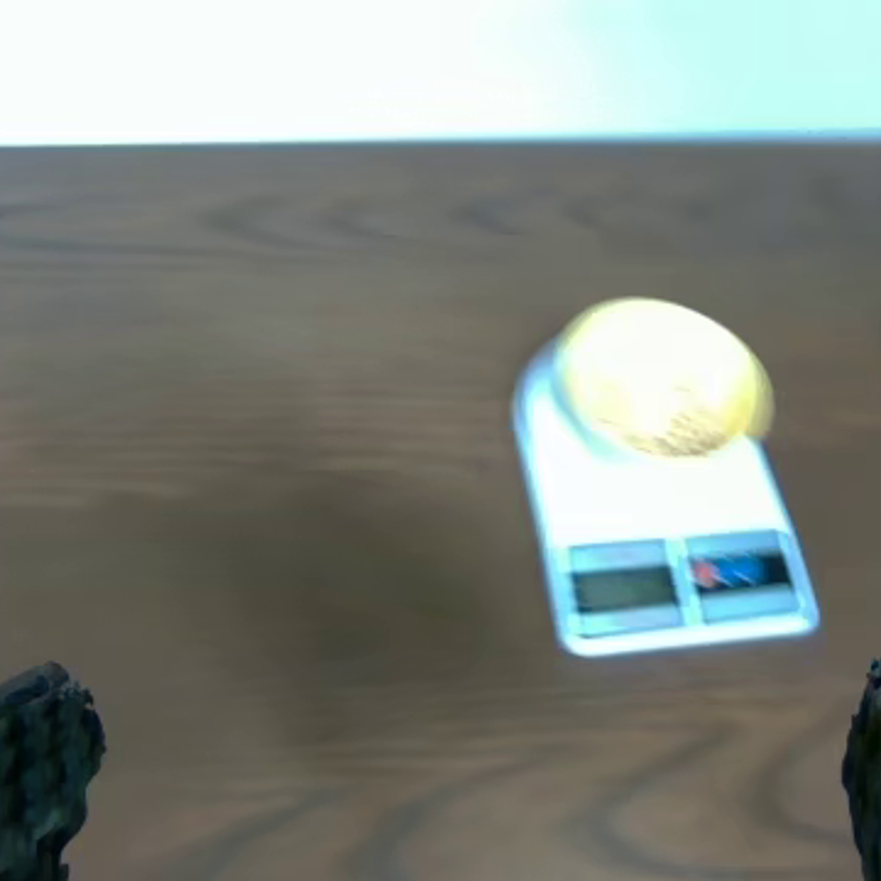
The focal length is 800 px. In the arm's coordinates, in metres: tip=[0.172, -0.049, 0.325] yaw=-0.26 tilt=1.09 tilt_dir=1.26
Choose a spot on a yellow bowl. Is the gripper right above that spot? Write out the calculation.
Yellow bowl: at (661, 378)
Spot straight below the gripper: below the image
Error right in the image ~ 0.147 m
Error up in the image ~ 0.308 m
Image right, in the arm's axes = (cos(yaw), sin(yaw)) = (cos(-0.26), sin(-0.26)) = (0.966, -0.257)
Image up, in the arm's axes = (-sin(yaw), cos(yaw)) = (0.257, 0.966)
Move = error right * image right + error up * image up = 0.147 * (0.966, -0.257) + 0.308 * (0.257, 0.966) = (0.221, 0.260) m
Goal = tip + move = (0.172, -0.049) + (0.221, 0.260) = (0.393, 0.211) m
Distance to move = sqrt(0.221**2 + 0.260**2) = 0.341 m
Lined up (within 0.02 m)? 0.341 >= 0.02, so no
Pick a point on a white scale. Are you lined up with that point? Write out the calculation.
White scale: at (652, 522)
Spot straight below the gripper: below the image
Error right in the image ~ 0.137 m
Error up in the image ~ 0.216 m
Image right, in the arm's axes = (cos(yaw), sin(yaw)) = (cos(-0.26), sin(-0.26)) = (0.966, -0.257)
Image up, in the arm's axes = (-sin(yaw), cos(yaw)) = (0.257, 0.966)
Move = error right * image right + error up * image up = 0.137 * (0.966, -0.257) + 0.216 * (0.257, 0.966) = (0.188, 0.173) m
Goal = tip + move = (0.172, -0.049) + (0.188, 0.173) = (0.360, 0.124) m
Distance to move = sqrt(0.188**2 + 0.173**2) = 0.255 m
Lined up (within 0.02 m)? 0.255 >= 0.02, so no
